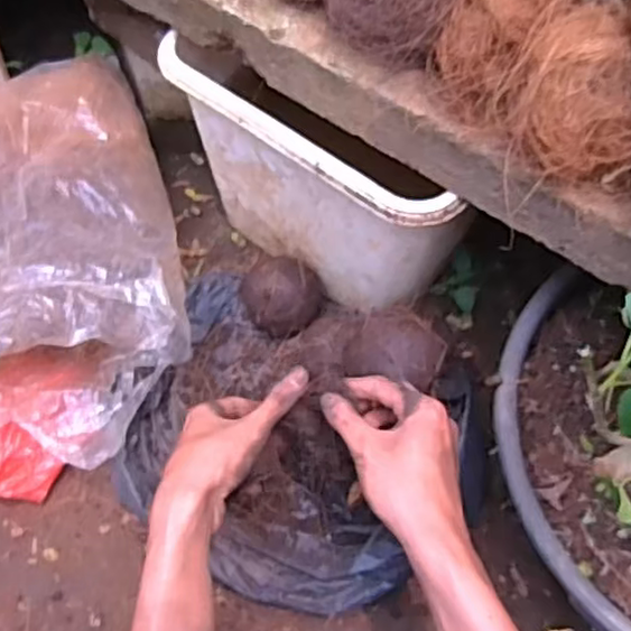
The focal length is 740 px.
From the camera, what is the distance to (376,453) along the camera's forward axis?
1.659 feet

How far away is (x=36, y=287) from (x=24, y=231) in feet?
0.228

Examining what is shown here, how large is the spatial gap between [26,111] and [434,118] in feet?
1.364

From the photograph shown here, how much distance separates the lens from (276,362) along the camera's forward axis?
2.356 feet

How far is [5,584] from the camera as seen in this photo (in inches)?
24.66

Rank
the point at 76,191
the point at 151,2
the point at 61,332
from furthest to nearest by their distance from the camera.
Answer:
the point at 76,191 → the point at 151,2 → the point at 61,332

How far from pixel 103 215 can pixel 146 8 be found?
0.173 metres

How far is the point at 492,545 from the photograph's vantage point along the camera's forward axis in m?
0.654

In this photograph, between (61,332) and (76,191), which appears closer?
(61,332)

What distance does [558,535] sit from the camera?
21.10 inches

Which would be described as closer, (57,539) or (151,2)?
(151,2)

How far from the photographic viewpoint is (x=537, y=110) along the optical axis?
41.6 cm

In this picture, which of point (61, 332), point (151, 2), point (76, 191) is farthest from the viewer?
point (76, 191)

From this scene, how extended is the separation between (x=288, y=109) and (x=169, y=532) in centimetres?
30.8

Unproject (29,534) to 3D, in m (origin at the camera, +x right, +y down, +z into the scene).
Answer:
(-0.253, 0.190, 0.645)

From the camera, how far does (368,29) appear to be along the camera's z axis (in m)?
0.461

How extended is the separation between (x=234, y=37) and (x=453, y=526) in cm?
37.0

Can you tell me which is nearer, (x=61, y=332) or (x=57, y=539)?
(x=61, y=332)

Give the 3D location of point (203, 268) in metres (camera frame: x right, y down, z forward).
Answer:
(-0.120, -0.052, 0.770)

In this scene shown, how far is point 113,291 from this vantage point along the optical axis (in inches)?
21.32

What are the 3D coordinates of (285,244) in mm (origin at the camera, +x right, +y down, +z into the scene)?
(-32, -71, 717)

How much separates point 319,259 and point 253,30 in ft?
0.779

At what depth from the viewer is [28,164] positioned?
65.3 cm
